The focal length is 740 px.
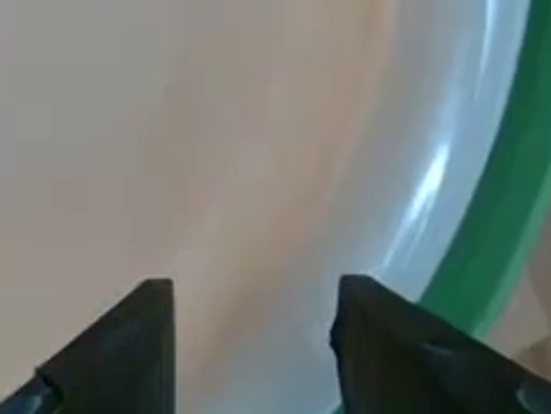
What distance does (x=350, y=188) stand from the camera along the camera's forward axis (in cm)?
13.1

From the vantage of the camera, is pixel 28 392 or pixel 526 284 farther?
pixel 526 284

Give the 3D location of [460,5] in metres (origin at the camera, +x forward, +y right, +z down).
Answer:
(0.122, 0.030, -0.033)

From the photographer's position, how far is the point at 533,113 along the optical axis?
0.420 ft

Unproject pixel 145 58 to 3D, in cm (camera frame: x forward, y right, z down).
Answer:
(13.8, -2.5, -2.8)

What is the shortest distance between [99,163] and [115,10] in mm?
30

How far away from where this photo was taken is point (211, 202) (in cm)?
14.1

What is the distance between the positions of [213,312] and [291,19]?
5.5 cm

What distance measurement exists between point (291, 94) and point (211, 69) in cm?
1.6

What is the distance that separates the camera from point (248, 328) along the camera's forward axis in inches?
5.11

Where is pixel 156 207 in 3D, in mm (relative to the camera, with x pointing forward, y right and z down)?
(145, -24, 0)

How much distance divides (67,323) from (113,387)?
86 millimetres

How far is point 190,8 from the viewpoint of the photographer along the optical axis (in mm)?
137

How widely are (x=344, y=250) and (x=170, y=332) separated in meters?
0.05

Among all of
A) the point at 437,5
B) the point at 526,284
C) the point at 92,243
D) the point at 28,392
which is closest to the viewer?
the point at 28,392

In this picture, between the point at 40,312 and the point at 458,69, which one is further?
the point at 40,312

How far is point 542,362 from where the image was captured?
19.3cm

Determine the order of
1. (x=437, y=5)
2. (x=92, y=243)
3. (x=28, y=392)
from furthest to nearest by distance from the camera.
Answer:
(x=92, y=243) > (x=437, y=5) > (x=28, y=392)

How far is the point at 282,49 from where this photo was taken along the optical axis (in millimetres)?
137

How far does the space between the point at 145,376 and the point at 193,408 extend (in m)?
0.06

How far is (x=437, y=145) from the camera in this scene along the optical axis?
4.96 inches

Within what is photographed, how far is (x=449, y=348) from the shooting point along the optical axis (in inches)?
3.27

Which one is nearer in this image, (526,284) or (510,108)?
(510,108)
